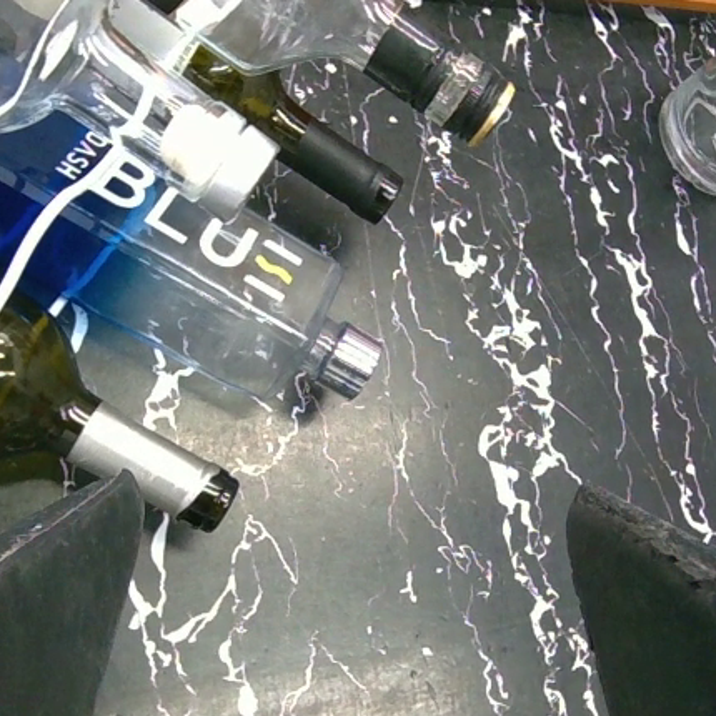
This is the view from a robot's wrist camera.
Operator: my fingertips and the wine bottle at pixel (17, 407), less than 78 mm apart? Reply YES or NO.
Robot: NO
